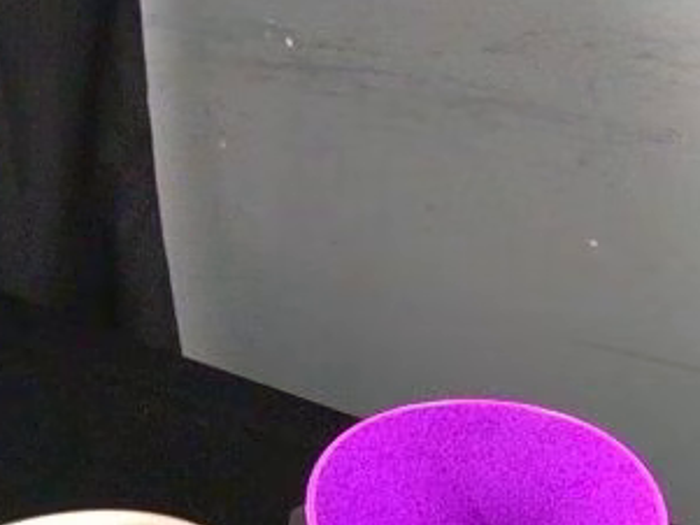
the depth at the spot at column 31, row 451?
approximately 527 mm
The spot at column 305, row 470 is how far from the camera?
approximately 502 mm
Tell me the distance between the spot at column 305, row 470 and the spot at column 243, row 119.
approximately 511 mm
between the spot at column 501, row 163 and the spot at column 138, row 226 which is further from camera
the spot at column 138, row 226
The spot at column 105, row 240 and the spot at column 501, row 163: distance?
approximately 400 mm
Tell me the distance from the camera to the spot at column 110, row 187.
approximately 905 mm
